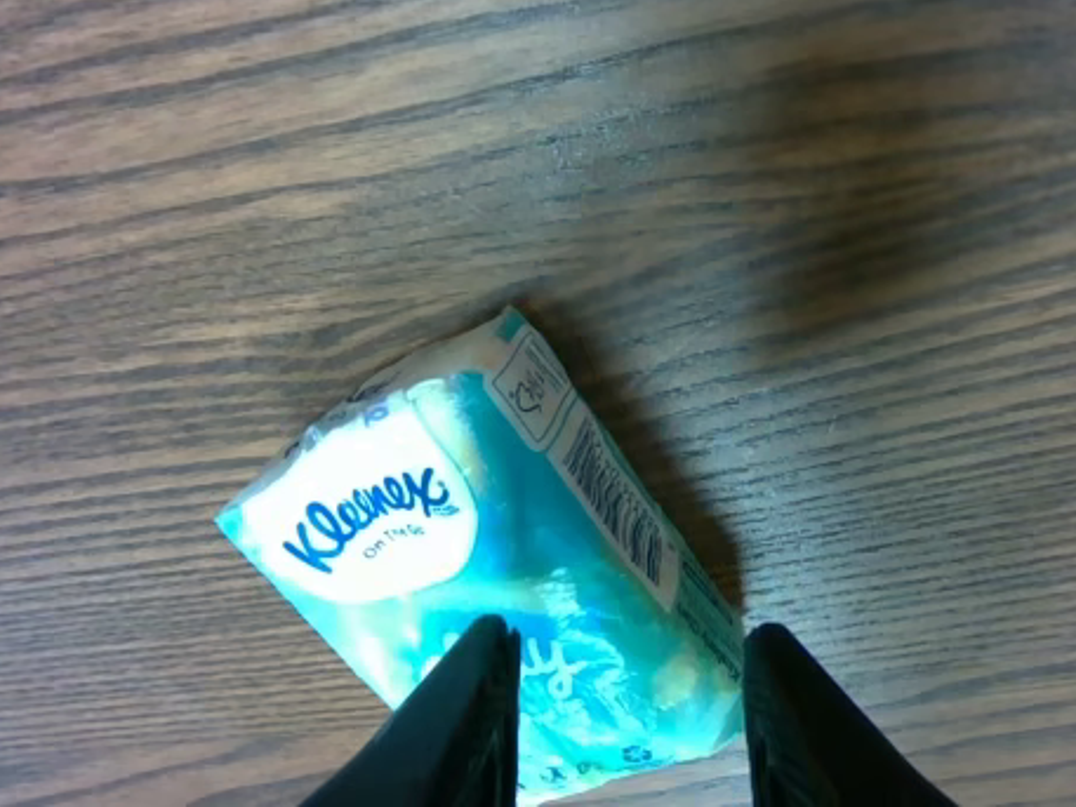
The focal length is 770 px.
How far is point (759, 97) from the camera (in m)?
0.101
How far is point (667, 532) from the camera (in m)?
0.126
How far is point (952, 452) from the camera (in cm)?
12.2
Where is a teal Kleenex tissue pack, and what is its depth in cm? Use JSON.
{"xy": [450, 509], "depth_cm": 10.2}
